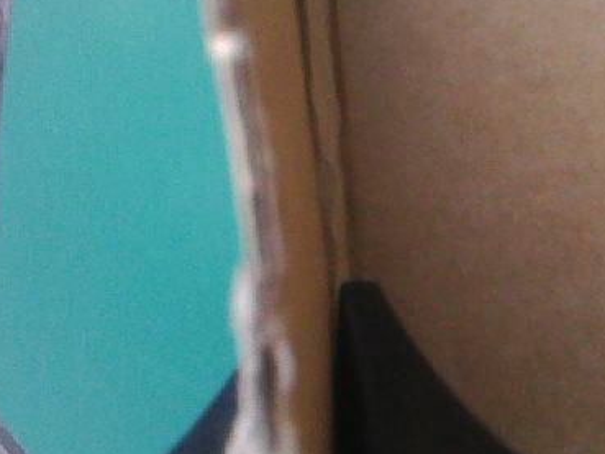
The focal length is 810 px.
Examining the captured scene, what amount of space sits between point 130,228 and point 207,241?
0.202ft

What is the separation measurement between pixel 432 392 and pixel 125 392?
16.55 inches

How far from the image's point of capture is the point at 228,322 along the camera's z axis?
407 mm

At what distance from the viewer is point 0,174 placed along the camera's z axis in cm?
52.6

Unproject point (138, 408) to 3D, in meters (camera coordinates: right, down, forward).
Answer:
(-0.093, 0.102, 0.481)

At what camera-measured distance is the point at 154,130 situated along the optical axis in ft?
1.341

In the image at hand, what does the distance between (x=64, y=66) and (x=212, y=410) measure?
402mm

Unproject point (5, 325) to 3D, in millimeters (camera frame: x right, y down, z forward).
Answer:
(-199, 65, 566)

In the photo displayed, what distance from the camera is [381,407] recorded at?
0.086 metres

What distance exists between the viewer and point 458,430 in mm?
81

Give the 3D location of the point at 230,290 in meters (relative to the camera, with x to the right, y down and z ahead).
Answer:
(-0.035, 0.030, 0.399)

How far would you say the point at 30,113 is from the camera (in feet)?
1.597

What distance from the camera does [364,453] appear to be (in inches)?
3.18

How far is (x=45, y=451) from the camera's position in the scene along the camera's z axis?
0.571 meters

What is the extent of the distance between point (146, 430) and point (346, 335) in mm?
400

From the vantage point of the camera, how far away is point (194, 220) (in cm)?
40.5
